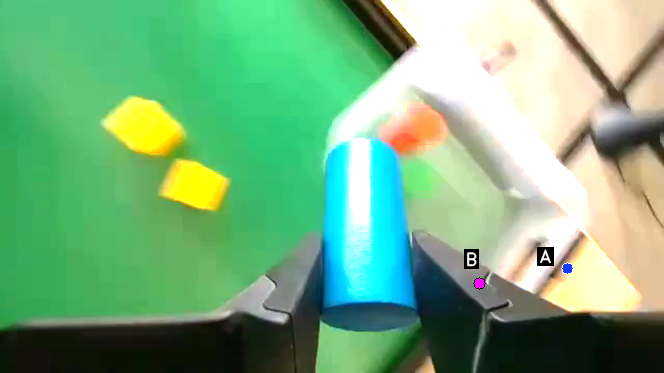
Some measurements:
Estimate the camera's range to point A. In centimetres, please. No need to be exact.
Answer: 36 centimetres
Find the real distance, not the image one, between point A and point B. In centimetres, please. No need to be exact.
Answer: 36 centimetres
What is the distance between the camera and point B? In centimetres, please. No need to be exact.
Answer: 7 centimetres
